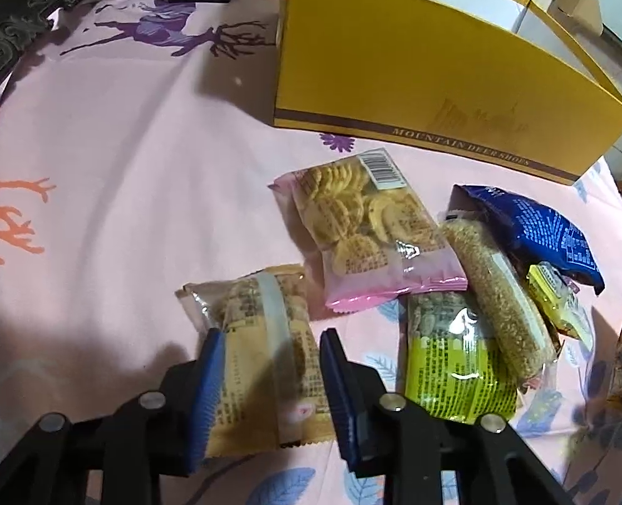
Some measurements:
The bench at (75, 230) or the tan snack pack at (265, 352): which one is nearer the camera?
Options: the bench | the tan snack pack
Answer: the tan snack pack
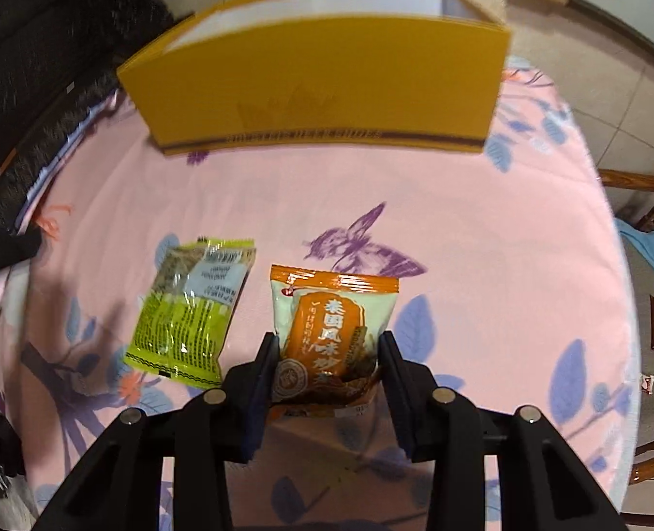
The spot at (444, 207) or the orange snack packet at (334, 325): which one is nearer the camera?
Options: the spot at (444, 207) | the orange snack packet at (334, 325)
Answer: the orange snack packet at (334, 325)
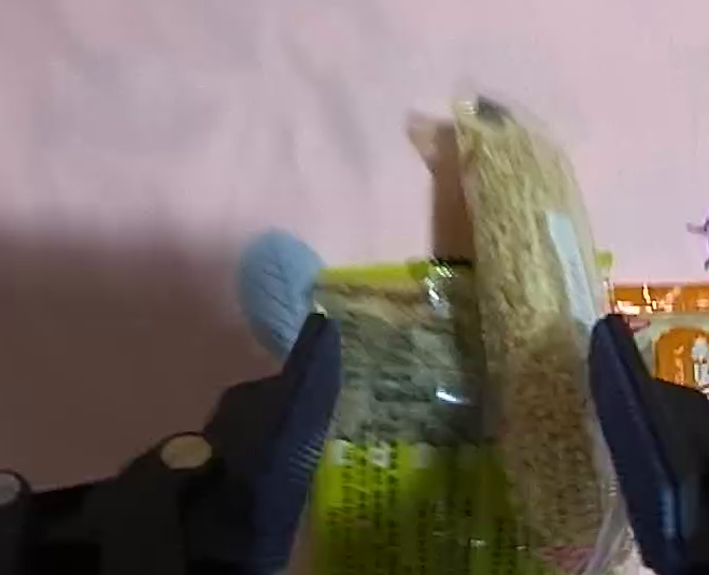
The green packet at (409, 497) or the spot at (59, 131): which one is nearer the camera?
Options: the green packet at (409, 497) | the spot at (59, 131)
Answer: the green packet at (409, 497)
